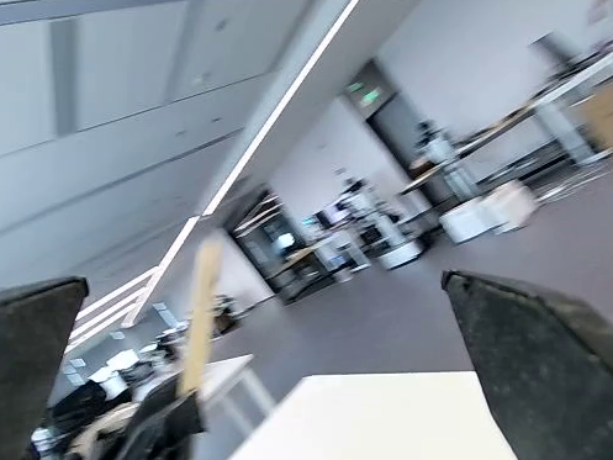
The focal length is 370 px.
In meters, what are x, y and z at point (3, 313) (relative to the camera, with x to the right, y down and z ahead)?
(-0.054, 0.015, 0.062)

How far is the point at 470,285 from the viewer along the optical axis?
0.089 meters

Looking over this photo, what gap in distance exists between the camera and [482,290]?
0.084m

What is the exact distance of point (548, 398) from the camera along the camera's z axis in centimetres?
6.8

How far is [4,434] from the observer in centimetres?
6.1

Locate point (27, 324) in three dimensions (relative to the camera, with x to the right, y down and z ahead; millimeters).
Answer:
(-54, 19, 69)

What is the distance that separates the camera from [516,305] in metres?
0.072

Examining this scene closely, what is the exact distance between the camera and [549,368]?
0.220ft

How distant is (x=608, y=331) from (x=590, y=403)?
14 mm

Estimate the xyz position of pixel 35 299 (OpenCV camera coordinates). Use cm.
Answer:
(-5.4, 1.4, 7.1)

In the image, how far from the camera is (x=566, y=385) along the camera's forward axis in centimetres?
6.4

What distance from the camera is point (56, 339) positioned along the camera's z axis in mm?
77

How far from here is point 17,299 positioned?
0.067 m
